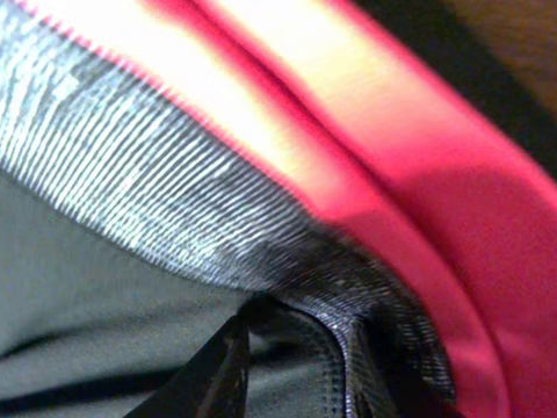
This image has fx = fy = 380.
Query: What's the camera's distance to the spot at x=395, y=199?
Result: 86 millimetres
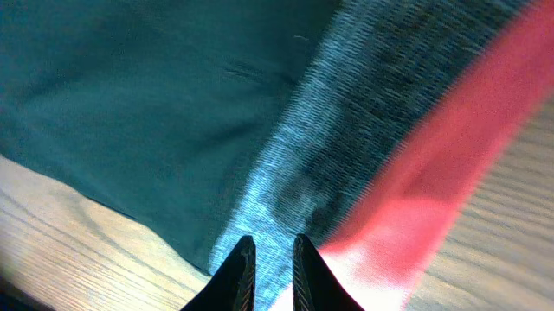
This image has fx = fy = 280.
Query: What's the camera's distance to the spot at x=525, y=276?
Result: 126 millimetres
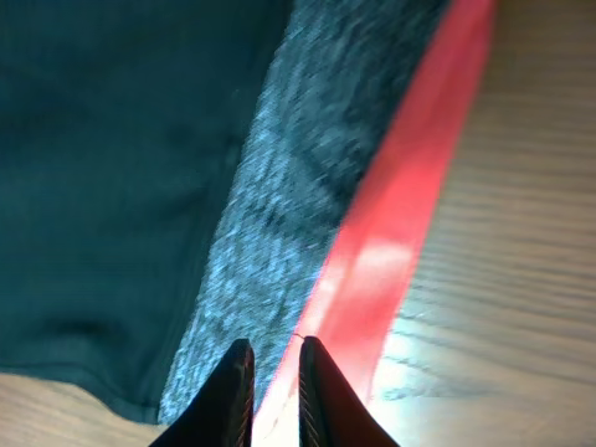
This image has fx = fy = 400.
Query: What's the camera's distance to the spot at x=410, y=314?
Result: 173 millimetres
